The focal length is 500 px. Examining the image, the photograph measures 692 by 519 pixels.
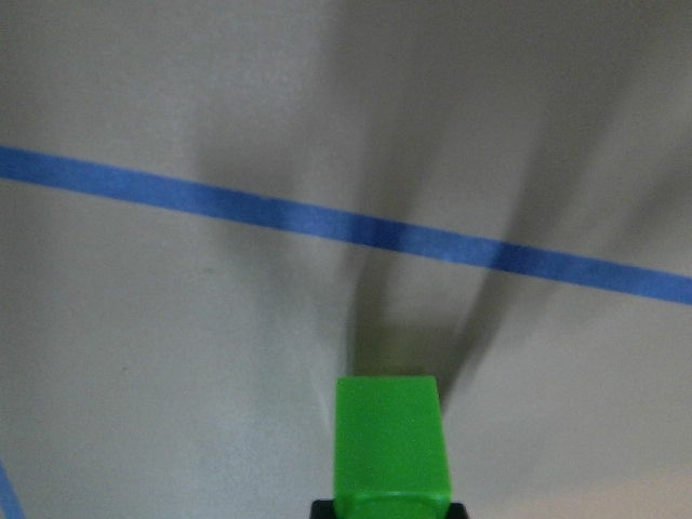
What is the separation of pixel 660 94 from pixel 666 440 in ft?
0.490

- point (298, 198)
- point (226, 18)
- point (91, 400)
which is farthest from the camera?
point (91, 400)

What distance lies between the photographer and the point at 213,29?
0.108 metres

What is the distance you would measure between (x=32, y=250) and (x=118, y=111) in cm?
5.6

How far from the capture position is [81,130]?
0.403 feet

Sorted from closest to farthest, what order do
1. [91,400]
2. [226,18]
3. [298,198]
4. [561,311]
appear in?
[226,18] < [298,198] < [561,311] < [91,400]

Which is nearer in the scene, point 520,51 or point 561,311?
point 520,51

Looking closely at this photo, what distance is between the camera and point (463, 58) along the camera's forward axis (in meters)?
0.110

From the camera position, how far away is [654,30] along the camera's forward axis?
0.106 meters

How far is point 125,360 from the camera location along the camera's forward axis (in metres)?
0.175

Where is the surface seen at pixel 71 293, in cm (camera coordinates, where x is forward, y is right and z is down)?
(15.6, -8.6, 1.1)

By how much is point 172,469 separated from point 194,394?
2.21 inches

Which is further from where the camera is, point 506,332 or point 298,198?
point 506,332

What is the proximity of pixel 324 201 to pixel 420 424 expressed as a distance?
0.232 ft

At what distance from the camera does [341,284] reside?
0.152 m

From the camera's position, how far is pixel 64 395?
0.188m

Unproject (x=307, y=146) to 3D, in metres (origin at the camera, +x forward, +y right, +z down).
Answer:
(0.124, -0.010, -0.028)

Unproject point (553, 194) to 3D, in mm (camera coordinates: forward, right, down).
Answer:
(131, 54, -17)

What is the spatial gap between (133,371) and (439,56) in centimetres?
14.6

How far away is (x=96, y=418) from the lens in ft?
0.644

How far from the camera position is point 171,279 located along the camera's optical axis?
0.499ft

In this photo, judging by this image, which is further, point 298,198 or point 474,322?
point 474,322

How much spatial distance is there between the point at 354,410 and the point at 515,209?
0.075m
